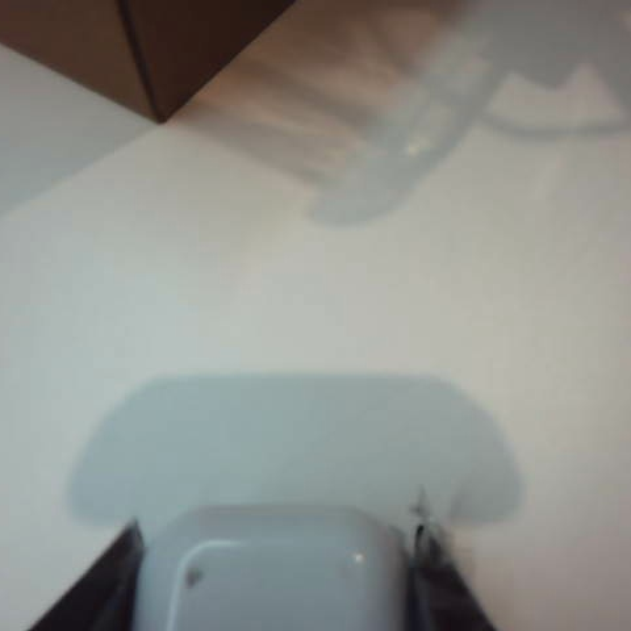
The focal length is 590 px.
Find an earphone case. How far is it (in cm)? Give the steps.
Position in the image: (272, 567)
Endpoints: (141, 567), (406, 567)
Apparent size = 406 - 141 = 265 px
Real size ≈ 3.8 cm
Distance from the camera = focal length * real size / apparent size = 590 * 3.8 / 265 = 8.5 cm
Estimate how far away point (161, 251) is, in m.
0.140
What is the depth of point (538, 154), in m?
0.155
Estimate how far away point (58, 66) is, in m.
0.162
